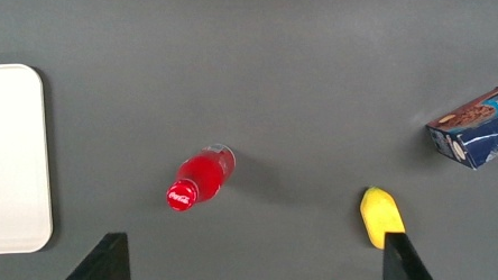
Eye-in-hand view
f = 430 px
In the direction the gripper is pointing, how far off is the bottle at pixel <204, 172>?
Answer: around 298 mm
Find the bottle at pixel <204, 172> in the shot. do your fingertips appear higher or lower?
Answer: lower
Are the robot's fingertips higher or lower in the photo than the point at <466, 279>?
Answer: higher
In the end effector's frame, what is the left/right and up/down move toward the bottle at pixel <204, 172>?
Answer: left 71 mm; down 71 mm
